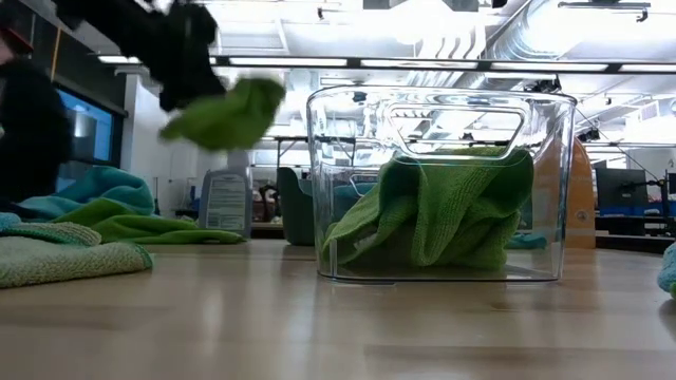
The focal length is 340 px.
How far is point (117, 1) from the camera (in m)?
0.397
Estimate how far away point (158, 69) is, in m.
0.428
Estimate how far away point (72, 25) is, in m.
0.415
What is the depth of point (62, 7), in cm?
39.1
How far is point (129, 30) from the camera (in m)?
0.399
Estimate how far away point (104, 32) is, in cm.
41.1
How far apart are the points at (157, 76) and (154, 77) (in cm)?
0.4
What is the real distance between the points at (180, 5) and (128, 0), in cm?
10.0
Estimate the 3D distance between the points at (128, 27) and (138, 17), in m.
0.018
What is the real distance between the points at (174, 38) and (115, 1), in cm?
8.2
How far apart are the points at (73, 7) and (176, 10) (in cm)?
15.0
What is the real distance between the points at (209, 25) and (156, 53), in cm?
9.0
